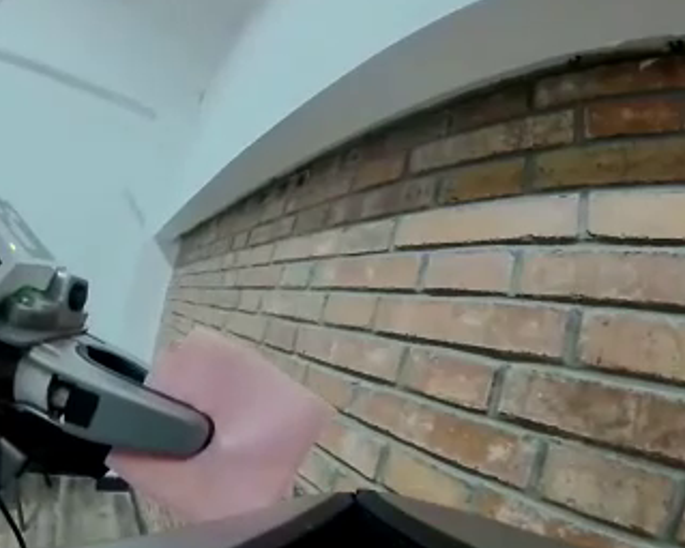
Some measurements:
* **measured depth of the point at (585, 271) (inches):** 9.9
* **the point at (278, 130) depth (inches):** 22.6
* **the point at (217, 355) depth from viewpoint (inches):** 7.0
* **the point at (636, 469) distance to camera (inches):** 6.3
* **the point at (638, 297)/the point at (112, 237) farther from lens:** point at (112, 237)
